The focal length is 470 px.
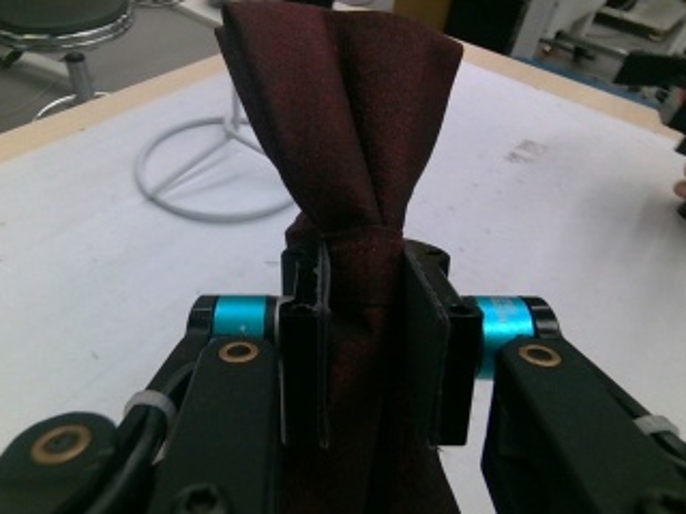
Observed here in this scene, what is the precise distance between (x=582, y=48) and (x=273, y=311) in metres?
2.896

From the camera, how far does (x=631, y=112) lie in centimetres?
53.7

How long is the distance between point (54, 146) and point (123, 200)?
9.3 cm

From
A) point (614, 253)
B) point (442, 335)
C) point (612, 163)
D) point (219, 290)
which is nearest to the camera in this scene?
point (442, 335)

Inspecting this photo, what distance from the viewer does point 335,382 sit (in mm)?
91

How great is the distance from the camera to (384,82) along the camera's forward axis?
97mm

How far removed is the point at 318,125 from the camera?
0.093 metres

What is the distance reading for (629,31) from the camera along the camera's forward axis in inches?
109.38

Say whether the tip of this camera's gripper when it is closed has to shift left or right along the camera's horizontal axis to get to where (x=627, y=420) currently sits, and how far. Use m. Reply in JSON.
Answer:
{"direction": "right", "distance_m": 0.031}

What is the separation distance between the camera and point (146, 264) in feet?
0.932

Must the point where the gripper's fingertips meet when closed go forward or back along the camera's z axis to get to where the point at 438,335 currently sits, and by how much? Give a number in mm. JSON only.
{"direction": "back", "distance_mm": 37}

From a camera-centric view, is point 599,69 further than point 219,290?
Yes

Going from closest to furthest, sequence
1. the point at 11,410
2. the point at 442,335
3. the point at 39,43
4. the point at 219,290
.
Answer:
the point at 442,335 < the point at 11,410 < the point at 219,290 < the point at 39,43

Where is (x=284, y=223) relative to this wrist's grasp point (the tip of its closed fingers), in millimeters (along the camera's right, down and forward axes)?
(-45, -31, 212)

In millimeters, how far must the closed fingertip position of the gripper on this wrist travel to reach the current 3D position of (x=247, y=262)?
193

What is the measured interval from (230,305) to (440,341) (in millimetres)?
37

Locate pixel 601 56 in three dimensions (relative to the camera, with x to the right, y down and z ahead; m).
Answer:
(1.328, -1.035, 2.468)

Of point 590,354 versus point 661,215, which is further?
point 661,215

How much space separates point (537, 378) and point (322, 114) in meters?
0.061

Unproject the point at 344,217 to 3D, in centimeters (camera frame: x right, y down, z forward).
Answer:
(0.0, -0.8, 9.8)

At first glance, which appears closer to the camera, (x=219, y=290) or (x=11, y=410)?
(x=11, y=410)

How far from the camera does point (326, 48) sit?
9.4 cm

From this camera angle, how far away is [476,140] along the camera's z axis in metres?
0.439

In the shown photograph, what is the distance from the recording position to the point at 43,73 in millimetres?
1696

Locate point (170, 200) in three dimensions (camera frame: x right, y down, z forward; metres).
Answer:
(-0.124, -0.041, 0.327)

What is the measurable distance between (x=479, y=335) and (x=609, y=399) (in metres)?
0.020

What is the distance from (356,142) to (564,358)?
56 millimetres
